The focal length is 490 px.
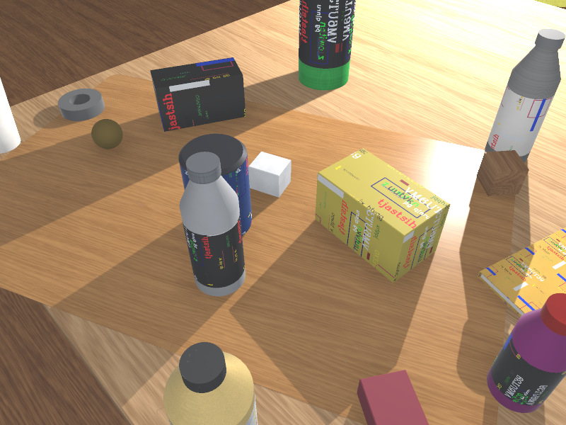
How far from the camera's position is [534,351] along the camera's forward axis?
378 millimetres

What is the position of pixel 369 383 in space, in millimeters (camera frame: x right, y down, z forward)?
(75, 148, 423)

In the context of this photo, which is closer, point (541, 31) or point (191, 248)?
point (191, 248)

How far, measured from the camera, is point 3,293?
4.980ft

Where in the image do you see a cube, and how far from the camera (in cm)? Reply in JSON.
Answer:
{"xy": [501, 173], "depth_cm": 60.9}

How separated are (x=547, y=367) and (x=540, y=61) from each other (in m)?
0.38

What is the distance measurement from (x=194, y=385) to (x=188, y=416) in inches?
1.15

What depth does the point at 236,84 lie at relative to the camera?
729mm

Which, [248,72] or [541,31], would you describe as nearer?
[541,31]

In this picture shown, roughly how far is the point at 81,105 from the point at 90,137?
65 mm

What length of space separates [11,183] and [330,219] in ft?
1.42

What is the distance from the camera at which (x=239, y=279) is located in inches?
20.62

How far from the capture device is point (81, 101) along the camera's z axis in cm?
79.7

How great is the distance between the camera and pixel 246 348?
479 millimetres

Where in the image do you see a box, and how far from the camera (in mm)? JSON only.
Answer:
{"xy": [199, 93], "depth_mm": 719}

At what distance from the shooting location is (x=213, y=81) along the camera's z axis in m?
0.71

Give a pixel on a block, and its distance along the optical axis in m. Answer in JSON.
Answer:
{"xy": [269, 173], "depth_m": 0.614}

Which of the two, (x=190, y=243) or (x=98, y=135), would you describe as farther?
(x=98, y=135)

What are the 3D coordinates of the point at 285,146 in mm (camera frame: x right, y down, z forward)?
(4, -96, 715)

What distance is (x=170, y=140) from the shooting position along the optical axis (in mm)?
728
